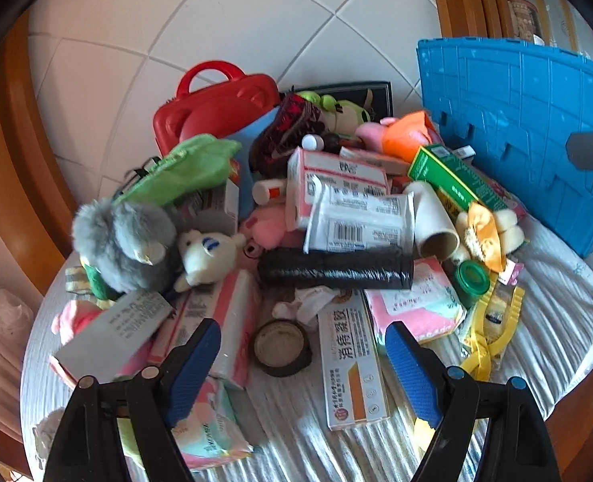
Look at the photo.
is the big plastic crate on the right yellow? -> no, it's blue.
What is the distance between the camera and the point at 301,445 in cm? -> 14.3 cm.
For this image, determine the depth of pixel 148,362. In cm, please. -> 17.4 cm.
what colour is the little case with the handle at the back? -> the little case is red.
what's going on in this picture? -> a robot gripper is facing a messy pile of soft toys, boxes, packets and rolls on a silvery cloth, with a big plastic crate beside it.
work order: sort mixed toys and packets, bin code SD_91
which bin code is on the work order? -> the bin code is SD_91.
Does the gap between the lens and the black roll at 336,268 exceed 10 cm? (Y/N) -> Y.
Between the point at 279,348 and the black roll at 336,268, how far is it in cm? -> 9.1 cm.
